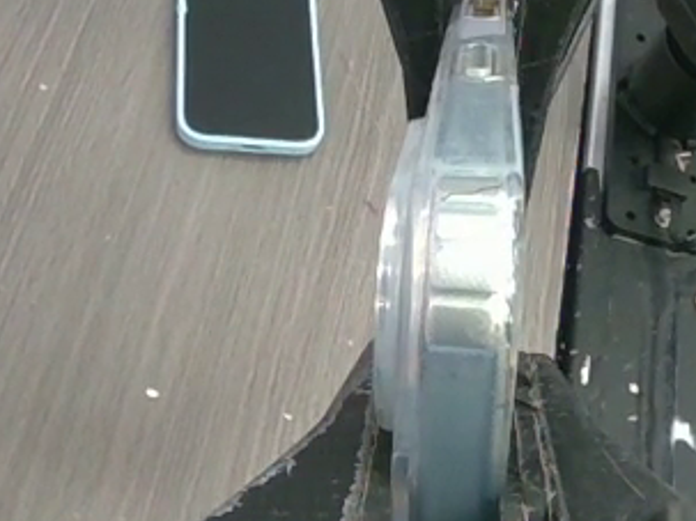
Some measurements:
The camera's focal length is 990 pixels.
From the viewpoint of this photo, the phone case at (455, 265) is 0.09 m away.
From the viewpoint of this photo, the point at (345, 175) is 0.55 m away.
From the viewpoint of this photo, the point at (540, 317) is 0.53 m away.
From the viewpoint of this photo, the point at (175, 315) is 0.49 m away.
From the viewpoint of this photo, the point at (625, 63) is 0.61 m away.
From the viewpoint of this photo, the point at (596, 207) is 0.57 m away.
